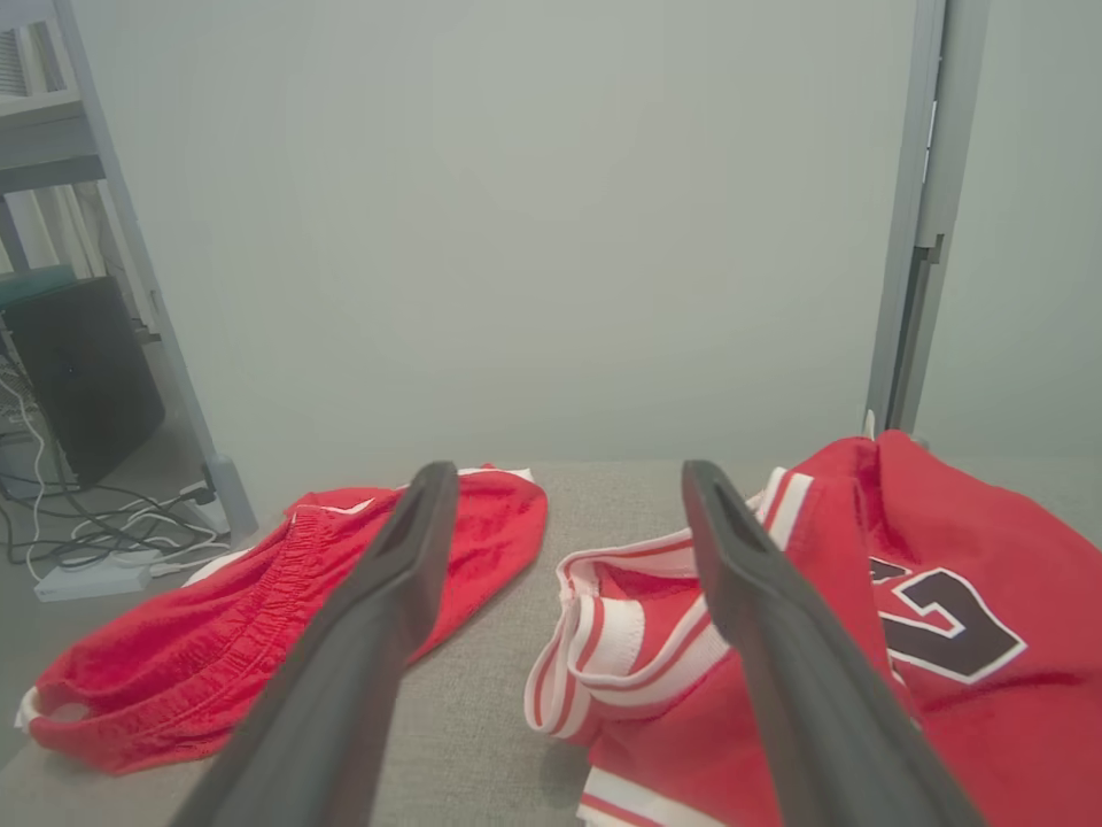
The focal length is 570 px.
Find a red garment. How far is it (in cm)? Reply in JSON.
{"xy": [169, 673], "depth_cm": 26.0}
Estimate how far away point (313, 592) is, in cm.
29.6
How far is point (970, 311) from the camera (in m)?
0.69
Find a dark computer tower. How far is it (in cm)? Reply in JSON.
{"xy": [61, 346], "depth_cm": 125.9}
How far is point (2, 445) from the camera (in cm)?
117.3
